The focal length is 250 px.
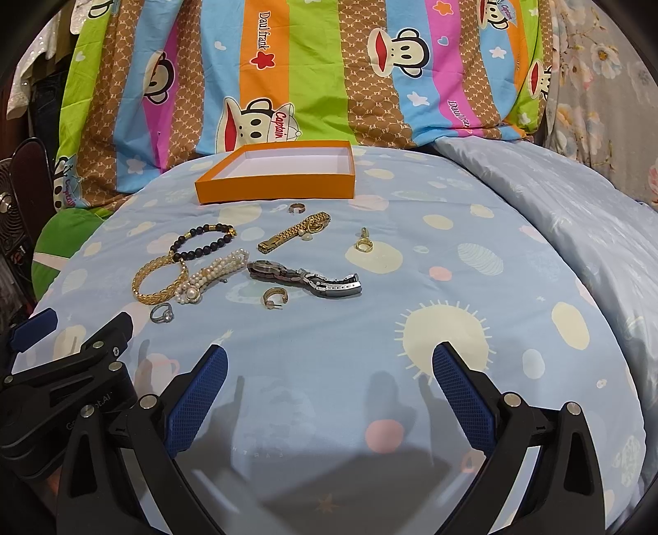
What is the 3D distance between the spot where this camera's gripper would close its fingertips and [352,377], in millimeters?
24

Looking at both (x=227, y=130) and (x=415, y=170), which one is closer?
(x=415, y=170)

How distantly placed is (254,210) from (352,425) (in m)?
0.247

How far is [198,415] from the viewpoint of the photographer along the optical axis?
0.243 feet

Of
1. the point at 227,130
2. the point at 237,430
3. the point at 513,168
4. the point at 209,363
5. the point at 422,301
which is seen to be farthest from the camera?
the point at 227,130

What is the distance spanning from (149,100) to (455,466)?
3.072 feet

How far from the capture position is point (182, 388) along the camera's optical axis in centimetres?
7.2

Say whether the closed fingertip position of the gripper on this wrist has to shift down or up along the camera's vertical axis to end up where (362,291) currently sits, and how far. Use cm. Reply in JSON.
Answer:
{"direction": "up", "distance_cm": 2.6}

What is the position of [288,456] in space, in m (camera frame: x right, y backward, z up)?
(-0.021, -0.103, -0.089)

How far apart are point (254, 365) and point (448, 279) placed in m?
0.158

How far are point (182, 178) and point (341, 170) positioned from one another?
0.298m

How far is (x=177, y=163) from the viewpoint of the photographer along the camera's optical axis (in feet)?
1.807

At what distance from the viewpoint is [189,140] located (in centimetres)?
52.8

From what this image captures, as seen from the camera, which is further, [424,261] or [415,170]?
[415,170]

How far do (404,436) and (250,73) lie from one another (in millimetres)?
757

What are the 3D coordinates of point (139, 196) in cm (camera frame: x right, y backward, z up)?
(-35.7, -36.1, 15.1)

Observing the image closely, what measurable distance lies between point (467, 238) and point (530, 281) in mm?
82

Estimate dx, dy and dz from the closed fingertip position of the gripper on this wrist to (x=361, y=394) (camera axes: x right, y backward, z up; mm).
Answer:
(16, 1, -28)

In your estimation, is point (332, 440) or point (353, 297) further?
point (353, 297)

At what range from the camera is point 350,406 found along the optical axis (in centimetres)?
12.3

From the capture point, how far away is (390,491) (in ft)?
0.288

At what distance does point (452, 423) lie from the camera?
0.365 feet

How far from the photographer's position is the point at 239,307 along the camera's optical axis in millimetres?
174

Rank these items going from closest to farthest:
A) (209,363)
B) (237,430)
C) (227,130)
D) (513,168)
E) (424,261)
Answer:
1. (209,363)
2. (237,430)
3. (424,261)
4. (513,168)
5. (227,130)

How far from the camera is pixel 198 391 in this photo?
7.8cm

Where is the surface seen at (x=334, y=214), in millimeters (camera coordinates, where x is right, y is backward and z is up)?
(4, -271, 67)

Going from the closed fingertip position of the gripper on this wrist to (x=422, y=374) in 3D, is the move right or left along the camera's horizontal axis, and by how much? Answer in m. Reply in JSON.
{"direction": "right", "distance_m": 0.053}
